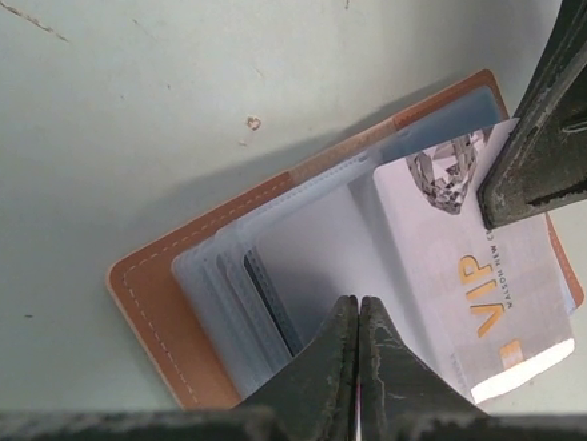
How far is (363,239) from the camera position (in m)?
0.163

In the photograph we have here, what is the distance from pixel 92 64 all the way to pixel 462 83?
13.0 cm

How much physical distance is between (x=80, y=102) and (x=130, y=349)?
0.193 ft

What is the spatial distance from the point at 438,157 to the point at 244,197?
0.060 metres

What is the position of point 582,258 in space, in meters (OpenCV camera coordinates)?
(0.133, 0.017, 0.248)

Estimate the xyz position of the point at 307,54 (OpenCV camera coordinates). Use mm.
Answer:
(5, -50, 177)

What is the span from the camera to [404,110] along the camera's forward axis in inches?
7.67

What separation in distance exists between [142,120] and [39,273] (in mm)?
43

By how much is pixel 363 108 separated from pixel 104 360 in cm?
10.7

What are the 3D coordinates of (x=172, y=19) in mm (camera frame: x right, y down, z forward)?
(-31, -52, 155)

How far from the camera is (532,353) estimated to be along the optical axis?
0.185 metres

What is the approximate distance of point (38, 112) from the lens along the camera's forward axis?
13.6cm

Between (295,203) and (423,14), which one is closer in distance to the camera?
(295,203)

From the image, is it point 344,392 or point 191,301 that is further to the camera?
point 191,301

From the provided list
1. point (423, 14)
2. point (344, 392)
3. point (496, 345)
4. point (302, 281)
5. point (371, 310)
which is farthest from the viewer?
point (423, 14)

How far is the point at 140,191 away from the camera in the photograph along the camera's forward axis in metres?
0.146

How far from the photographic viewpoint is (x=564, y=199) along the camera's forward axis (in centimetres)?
17.3

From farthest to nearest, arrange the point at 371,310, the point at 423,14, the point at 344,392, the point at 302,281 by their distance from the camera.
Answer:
the point at 423,14 > the point at 302,281 > the point at 371,310 > the point at 344,392

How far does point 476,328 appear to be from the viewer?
0.585ft

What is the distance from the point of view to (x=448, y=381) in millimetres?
175

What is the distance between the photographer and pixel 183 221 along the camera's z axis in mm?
151

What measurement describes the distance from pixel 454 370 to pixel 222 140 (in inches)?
3.92

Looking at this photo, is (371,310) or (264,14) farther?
(264,14)
